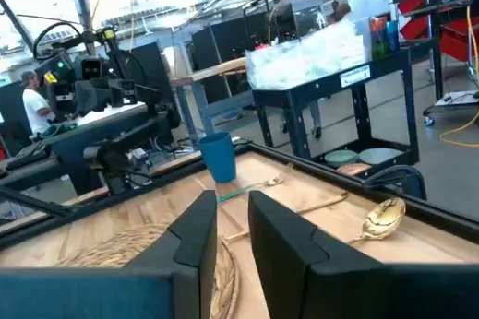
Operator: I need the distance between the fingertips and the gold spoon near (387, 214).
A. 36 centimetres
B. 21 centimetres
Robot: A
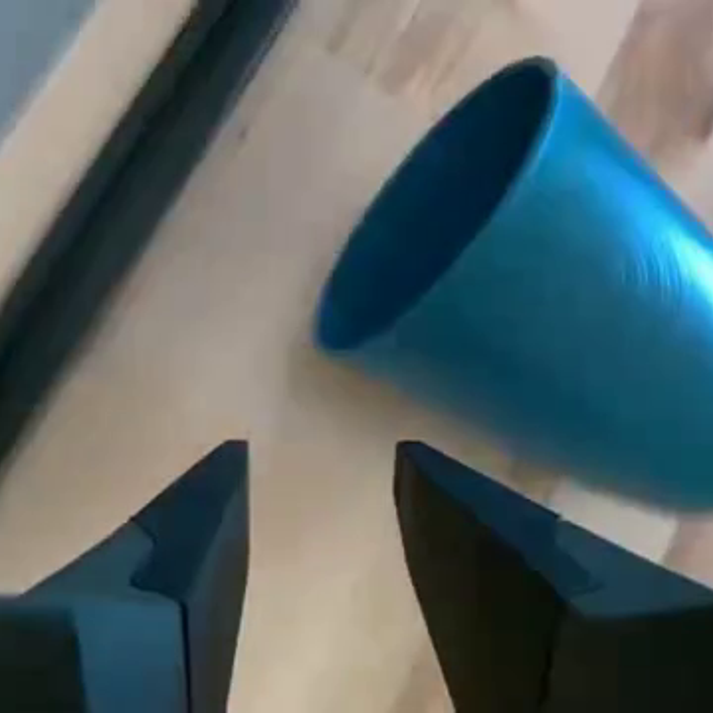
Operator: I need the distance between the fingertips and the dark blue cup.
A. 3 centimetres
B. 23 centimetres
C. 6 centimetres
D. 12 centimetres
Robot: C
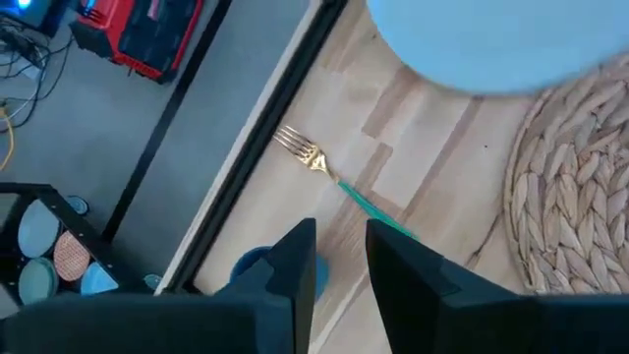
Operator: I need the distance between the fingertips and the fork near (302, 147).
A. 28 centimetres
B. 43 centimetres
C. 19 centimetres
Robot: A
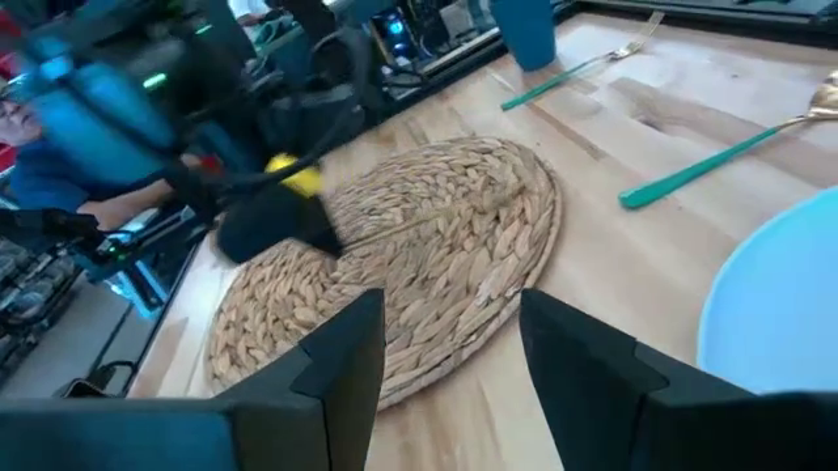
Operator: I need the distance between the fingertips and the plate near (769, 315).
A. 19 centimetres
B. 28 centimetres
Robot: A
